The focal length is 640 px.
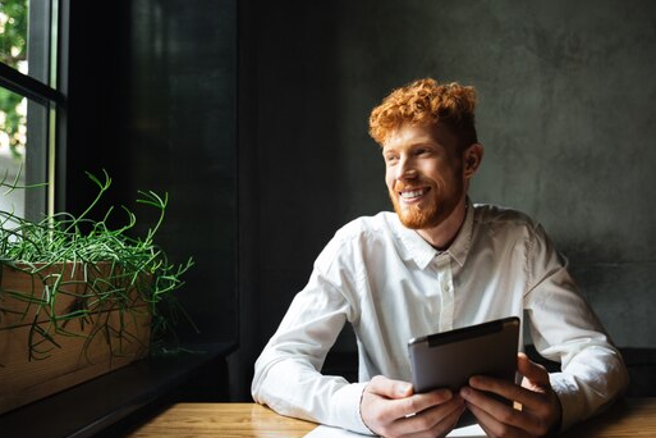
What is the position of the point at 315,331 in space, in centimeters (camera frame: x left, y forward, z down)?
(3, 162, 28)

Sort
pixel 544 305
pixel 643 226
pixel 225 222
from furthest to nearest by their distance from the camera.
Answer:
pixel 643 226 → pixel 225 222 → pixel 544 305

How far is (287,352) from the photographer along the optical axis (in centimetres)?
153

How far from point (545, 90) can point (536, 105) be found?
0.27 feet

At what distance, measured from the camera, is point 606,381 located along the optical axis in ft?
4.24

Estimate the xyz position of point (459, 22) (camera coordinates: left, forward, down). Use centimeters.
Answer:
(-61, 297, -91)

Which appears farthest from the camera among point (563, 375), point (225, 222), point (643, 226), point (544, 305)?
point (643, 226)

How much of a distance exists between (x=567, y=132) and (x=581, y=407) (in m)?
1.97

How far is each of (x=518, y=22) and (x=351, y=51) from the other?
2.58 ft

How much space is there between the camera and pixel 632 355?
8.28 ft

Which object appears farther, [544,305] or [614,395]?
[544,305]

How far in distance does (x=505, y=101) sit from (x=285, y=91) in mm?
1024

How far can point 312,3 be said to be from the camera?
9.98 ft

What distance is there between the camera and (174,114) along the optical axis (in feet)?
7.28

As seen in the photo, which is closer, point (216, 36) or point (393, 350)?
point (393, 350)

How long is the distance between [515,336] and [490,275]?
0.75m

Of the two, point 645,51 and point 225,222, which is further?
point 645,51

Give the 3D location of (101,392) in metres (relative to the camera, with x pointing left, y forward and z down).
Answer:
(0.46, 1.32, 0.35)

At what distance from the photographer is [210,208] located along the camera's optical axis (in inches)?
86.3

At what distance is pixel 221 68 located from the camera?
87.0 inches

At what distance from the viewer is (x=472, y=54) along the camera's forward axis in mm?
2961

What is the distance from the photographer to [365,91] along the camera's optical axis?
301 centimetres

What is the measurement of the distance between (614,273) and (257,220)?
5.37 feet
